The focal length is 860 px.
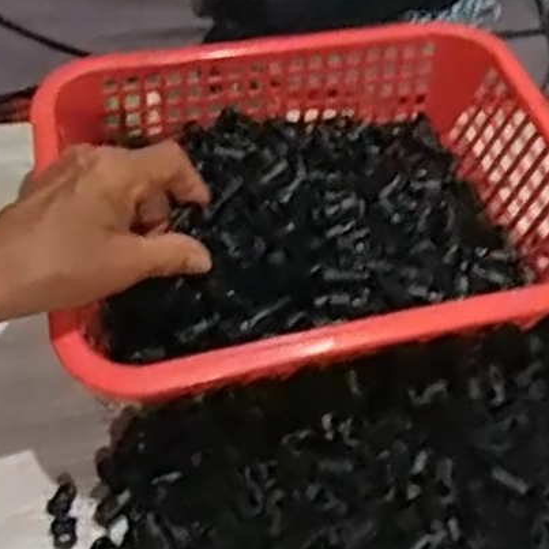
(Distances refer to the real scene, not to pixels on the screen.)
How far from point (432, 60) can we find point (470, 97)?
0.116 ft

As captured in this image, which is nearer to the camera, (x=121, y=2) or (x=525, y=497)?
(x=525, y=497)

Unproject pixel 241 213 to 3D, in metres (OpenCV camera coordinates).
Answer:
(-0.019, -0.037, 0.501)

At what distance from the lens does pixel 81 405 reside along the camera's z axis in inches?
18.40

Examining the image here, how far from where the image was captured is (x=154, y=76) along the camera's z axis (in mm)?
511

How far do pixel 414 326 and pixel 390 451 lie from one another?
6.2cm

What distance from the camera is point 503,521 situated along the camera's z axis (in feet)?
1.37

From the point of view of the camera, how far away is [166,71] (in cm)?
51.1

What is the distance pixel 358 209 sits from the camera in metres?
0.51

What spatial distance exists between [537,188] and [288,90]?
0.542 feet

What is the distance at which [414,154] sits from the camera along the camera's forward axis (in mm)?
564

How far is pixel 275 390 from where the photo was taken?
18.06 inches

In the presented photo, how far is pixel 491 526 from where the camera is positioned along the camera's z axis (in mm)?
416

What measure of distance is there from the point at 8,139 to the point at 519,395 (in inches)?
13.57

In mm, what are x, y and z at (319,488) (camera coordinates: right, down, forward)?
(21, 98, 429)

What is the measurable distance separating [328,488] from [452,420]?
0.07 m

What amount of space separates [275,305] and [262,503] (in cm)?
10.4

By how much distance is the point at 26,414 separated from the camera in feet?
1.50

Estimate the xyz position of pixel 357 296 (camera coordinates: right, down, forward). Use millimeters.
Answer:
(44, 10, 465)
